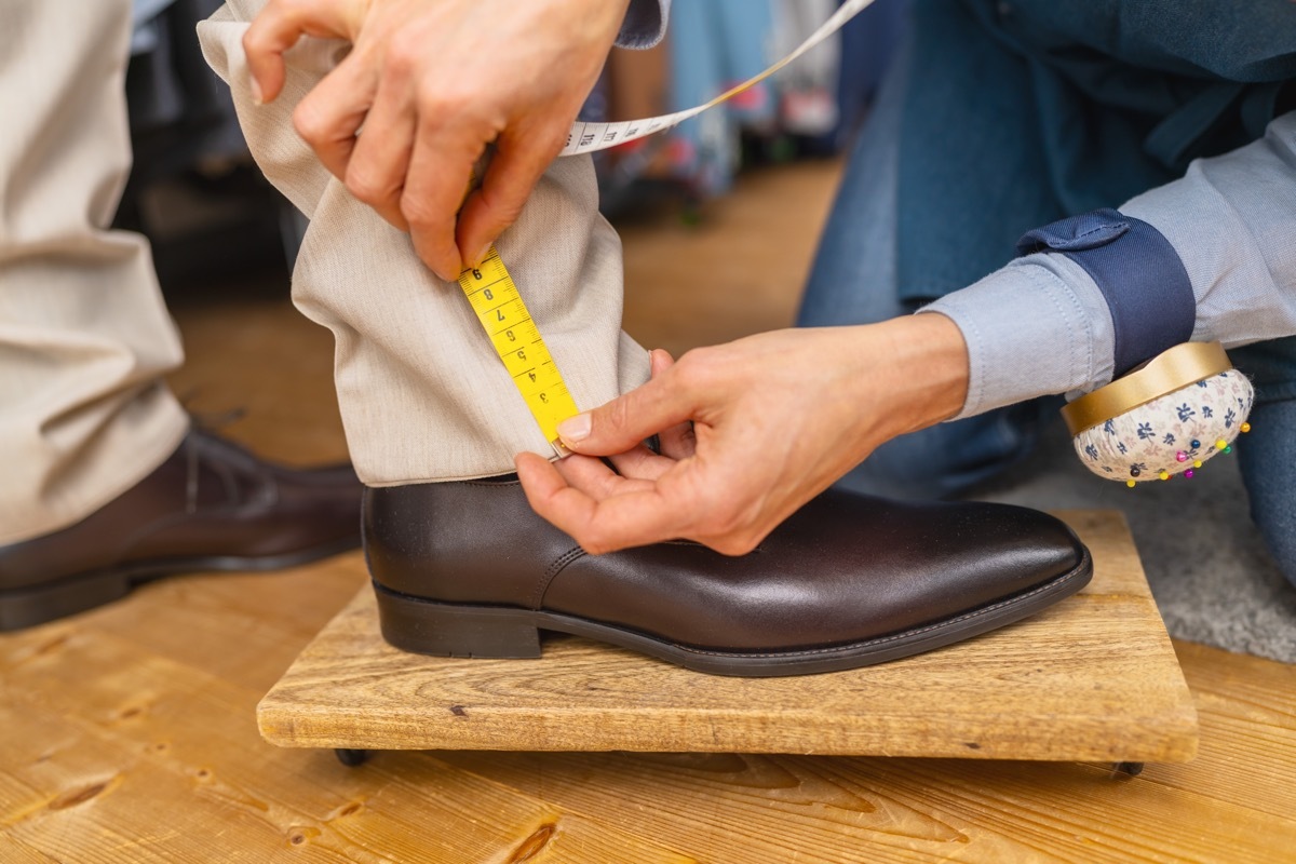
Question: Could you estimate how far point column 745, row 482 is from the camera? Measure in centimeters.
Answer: Around 53.5 centimetres

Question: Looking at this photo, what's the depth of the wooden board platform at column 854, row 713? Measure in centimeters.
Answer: Around 56.0 centimetres

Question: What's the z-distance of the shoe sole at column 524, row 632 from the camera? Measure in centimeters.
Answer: Around 62.5 centimetres

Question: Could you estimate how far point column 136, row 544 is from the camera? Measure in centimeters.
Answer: Around 81.4 centimetres

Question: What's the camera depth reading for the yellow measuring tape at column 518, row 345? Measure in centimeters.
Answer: Around 59.0 centimetres

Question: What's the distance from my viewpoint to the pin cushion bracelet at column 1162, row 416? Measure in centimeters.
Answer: Around 58.5 centimetres

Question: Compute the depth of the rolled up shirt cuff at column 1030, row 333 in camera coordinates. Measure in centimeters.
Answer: Around 57.0 centimetres

